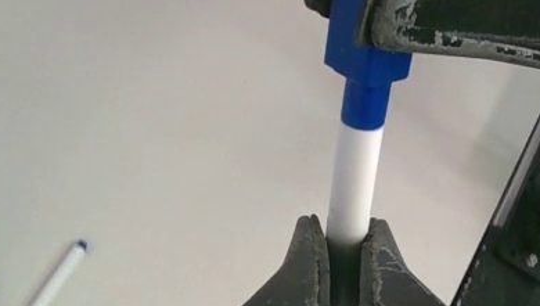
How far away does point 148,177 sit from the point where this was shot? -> 53.3 cm
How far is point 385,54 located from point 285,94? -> 49.8 cm
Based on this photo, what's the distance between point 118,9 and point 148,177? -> 19.7 cm
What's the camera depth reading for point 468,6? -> 12.2 cm
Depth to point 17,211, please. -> 49.8 cm
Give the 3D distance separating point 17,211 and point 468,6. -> 45.2 cm
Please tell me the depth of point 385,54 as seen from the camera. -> 11.3 cm
